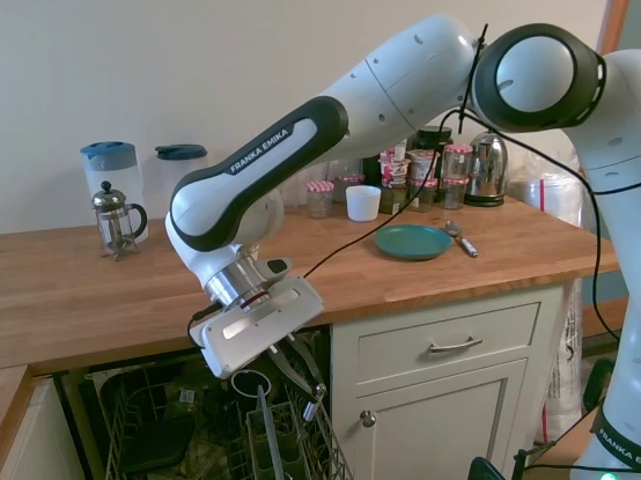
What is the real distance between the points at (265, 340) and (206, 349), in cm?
8.1
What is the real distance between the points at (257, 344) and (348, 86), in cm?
35.5
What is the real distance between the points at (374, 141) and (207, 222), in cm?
22.3
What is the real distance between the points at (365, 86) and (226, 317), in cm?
35.0
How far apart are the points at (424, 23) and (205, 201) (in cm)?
32.3
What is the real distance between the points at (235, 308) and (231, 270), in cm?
5.4
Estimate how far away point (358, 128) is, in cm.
53.6
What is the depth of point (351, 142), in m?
0.543
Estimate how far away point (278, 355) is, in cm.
64.7
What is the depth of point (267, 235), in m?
0.671
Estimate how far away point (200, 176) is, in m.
0.559
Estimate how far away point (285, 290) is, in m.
0.703
